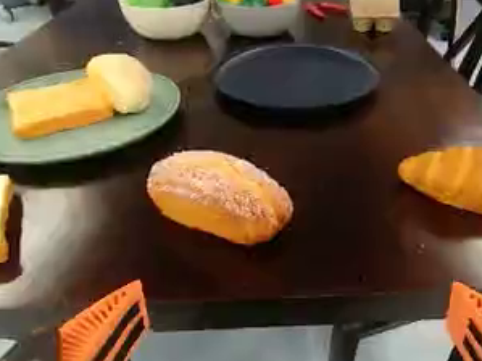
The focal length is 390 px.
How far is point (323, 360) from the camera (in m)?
0.96
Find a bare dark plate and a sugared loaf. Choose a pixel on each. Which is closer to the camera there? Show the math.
Bare dark plate: pixel (297, 74), depth ≈ 60.5 cm
Sugared loaf: pixel (221, 197), depth ≈ 30.0 cm
Depths: 30.0 < 60.5
Closer to the camera: sugared loaf
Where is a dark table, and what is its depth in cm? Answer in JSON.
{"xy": [345, 184], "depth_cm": 39.7}
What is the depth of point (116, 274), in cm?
30.2
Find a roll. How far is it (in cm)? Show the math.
Position in the image: (120, 81)
Edge pixels: (104, 55), (145, 106)
Size in the image = √((145 − 104)² + (106 − 55)²) = 65 px
Actual size ≈ 8.2 cm
Distance from the camera = focal length × actual size ÷ size in the image = 390 × 8.2 ÷ 65 = 49.2 cm
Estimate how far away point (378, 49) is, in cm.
71.6
